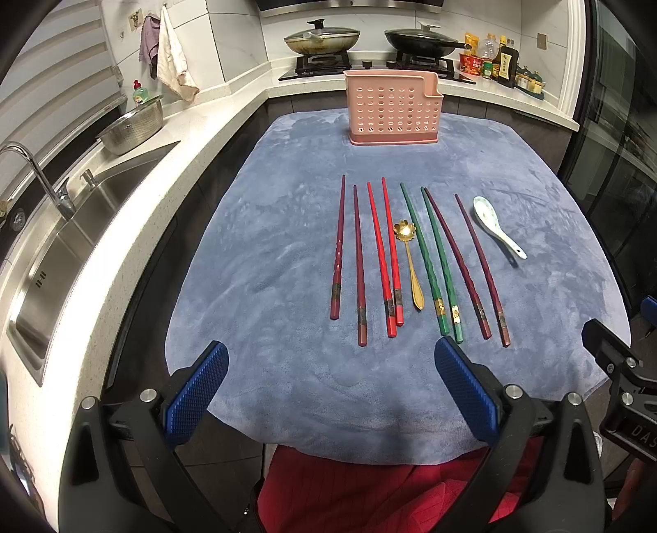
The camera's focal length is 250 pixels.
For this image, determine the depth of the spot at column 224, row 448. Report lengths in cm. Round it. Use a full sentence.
The spot at column 224, row 448 appears at a camera distance of 47 cm.
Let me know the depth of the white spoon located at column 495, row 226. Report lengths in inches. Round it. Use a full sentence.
The distance from the camera to the white spoon located at column 495, row 226 is 11 in.
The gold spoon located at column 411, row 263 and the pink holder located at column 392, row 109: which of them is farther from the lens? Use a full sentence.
Between the gold spoon located at column 411, row 263 and the pink holder located at column 392, row 109, the greater distance from the camera belongs to the pink holder.
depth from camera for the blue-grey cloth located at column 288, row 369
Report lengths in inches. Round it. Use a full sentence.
From the viewpoint of this photo, the blue-grey cloth located at column 288, row 369 is 9 in away.
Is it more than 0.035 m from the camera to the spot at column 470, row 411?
Yes
